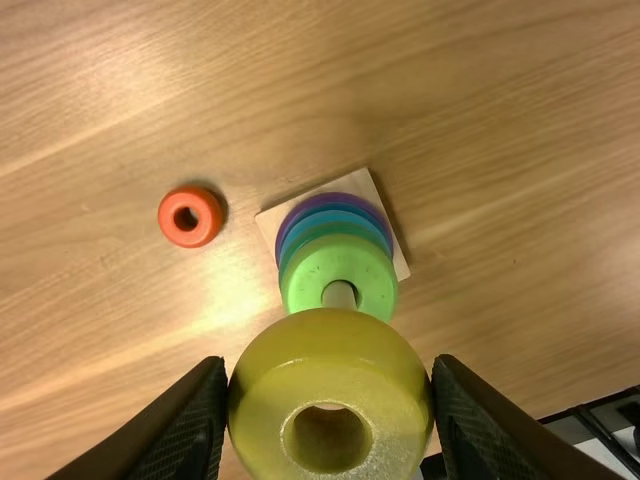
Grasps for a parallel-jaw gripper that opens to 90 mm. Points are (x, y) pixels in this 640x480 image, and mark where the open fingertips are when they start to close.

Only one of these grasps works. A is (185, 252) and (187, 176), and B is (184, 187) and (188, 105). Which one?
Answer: A

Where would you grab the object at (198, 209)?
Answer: [[171, 174], [217, 254]]

